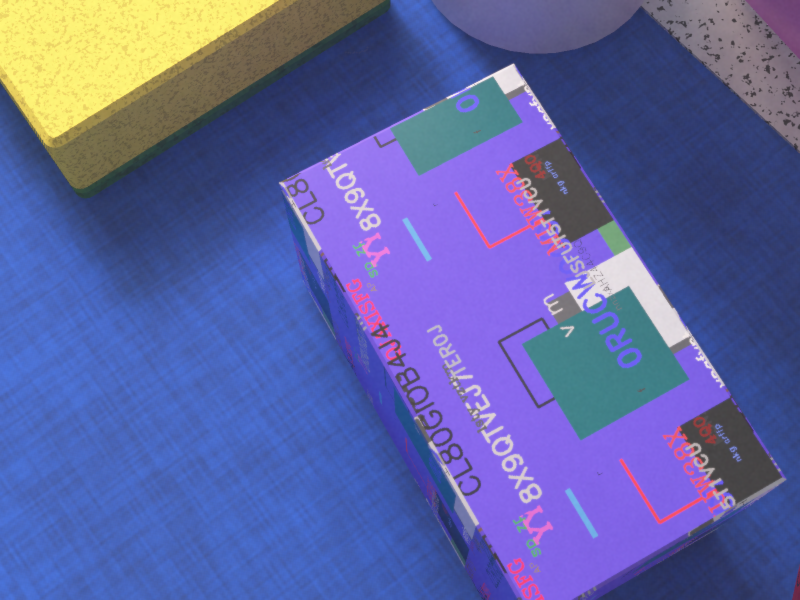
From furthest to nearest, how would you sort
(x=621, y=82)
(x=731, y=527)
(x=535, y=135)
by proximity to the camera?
(x=621, y=82)
(x=731, y=527)
(x=535, y=135)

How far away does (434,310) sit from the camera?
0.297m

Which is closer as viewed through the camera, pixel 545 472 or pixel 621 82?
pixel 545 472

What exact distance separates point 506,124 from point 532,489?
87 millimetres

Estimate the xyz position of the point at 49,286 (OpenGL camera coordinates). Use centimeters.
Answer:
(-10.0, 0.4, -37.7)

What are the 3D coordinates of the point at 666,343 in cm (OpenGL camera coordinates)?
(5.9, -1.0, -29.4)

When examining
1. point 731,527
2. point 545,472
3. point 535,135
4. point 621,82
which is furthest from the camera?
point 621,82

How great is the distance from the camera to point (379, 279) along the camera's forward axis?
300 millimetres

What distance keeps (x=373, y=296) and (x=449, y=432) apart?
0.117 feet

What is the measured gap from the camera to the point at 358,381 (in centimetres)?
36.7

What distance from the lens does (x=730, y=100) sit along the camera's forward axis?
393 millimetres

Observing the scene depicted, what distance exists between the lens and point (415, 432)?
0.301 metres

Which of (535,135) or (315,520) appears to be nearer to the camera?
(535,135)

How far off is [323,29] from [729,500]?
0.185 meters

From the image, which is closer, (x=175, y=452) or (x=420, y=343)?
(x=420, y=343)

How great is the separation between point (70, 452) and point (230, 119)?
108mm

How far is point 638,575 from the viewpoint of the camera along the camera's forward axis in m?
0.349

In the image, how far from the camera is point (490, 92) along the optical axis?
0.314m

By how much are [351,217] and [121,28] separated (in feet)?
0.333

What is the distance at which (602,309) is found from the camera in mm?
297

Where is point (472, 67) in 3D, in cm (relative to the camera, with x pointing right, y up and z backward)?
(2.2, 7.0, -39.7)

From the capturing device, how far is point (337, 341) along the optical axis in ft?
1.207

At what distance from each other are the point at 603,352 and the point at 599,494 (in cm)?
3.2
